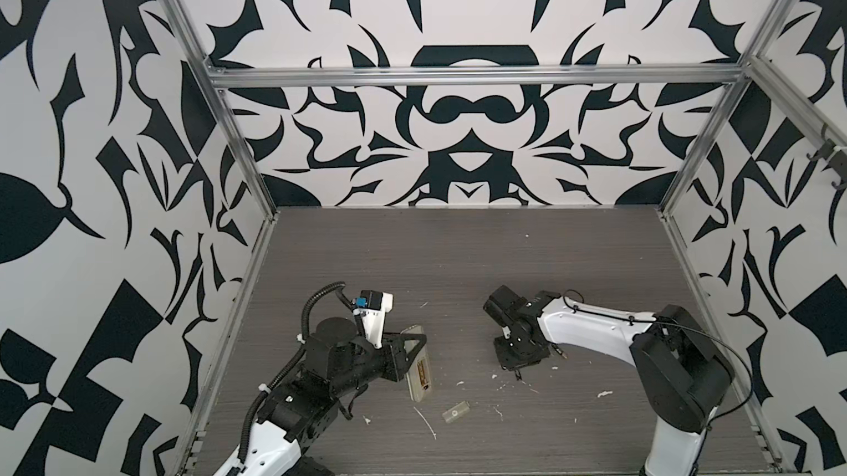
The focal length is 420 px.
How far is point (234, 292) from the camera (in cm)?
110.4
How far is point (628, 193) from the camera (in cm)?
124.3
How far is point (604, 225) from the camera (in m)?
1.232
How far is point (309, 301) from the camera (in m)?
0.541
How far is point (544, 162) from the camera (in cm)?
116.4
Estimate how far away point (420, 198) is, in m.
1.247
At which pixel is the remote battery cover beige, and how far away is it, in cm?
(463, 408), 86.6 cm
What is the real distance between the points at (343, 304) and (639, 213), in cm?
94.8
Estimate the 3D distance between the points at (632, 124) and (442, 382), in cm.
79.0
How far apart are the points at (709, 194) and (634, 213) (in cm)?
20.0
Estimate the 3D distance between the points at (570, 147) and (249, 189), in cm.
89.1
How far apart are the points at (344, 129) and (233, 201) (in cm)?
34.4
